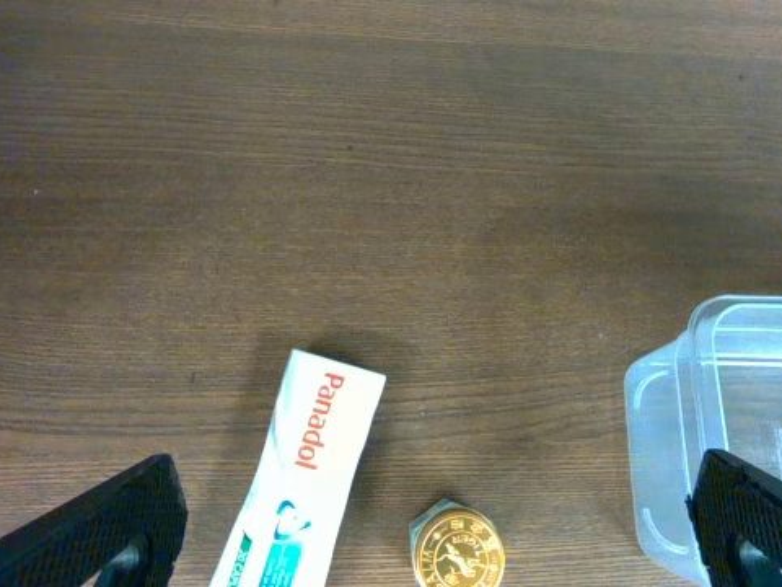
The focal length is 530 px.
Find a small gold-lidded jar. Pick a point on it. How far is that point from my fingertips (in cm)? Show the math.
Where the fingertips would meet: at (438, 481), depth ~ 9.5 cm
Small gold-lidded jar: at (453, 537), depth ~ 23.0 cm
Ahead = object depth - fingertip depth = 23.0 - 9.5 = 13.5 cm
Right of the fingertips ~ 0.5 cm
Down from the fingertips ~ 7.2 cm
Straight-line distance = sqrt(ahead**2 + right**2 + down**2) = sqrt(13.5**2 + 0.5**2 + 7.2**2) = 15.3 cm
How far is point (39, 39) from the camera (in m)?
0.344
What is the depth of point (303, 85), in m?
0.354
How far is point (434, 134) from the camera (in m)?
0.353
